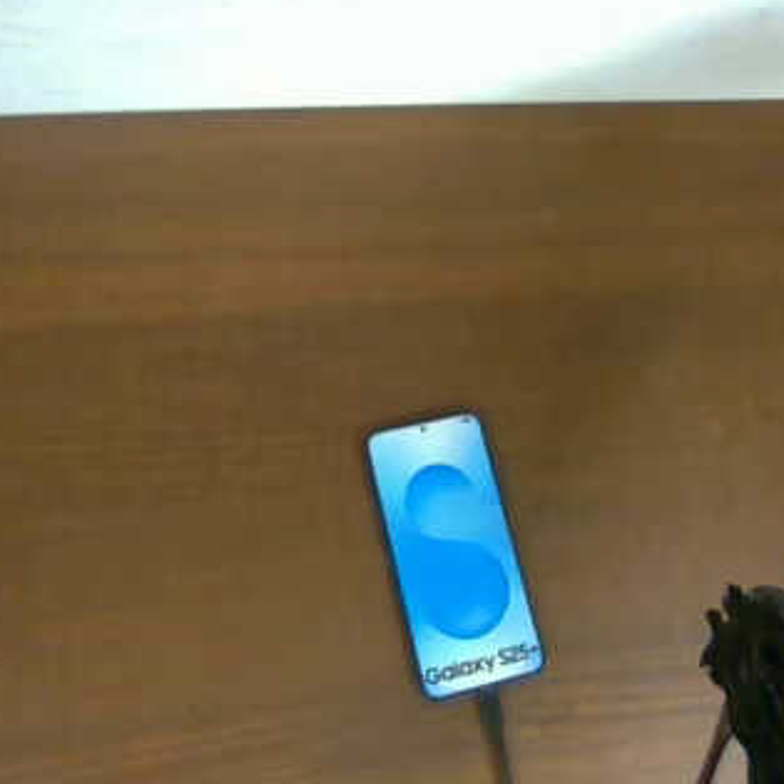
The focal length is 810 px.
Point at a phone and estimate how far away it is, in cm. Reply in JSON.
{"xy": [451, 548], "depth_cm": 48.5}
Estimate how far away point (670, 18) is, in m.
0.525
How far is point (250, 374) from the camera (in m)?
0.511
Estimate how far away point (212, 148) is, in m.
0.555
